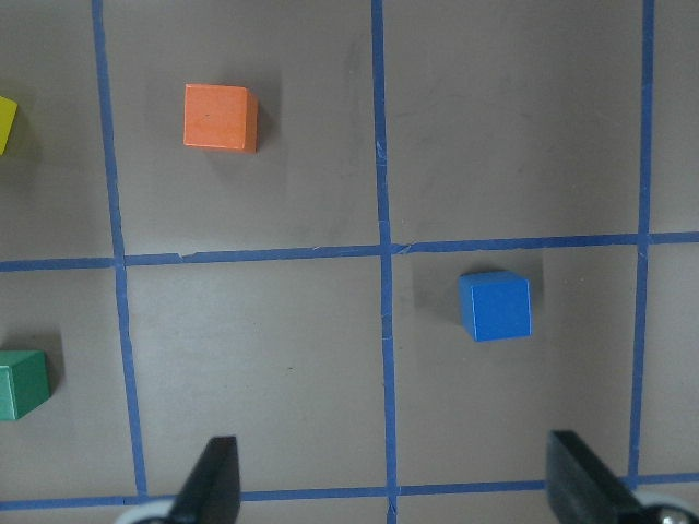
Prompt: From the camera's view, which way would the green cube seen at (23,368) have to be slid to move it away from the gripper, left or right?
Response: left

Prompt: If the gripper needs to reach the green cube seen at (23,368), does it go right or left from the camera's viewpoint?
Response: left

